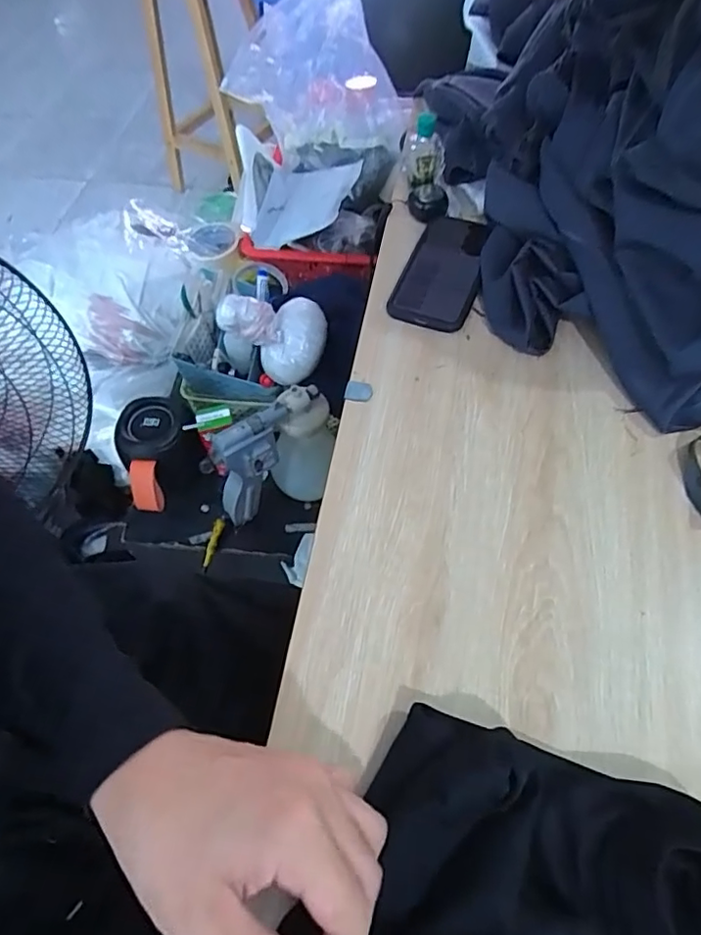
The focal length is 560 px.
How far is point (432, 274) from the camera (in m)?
0.555
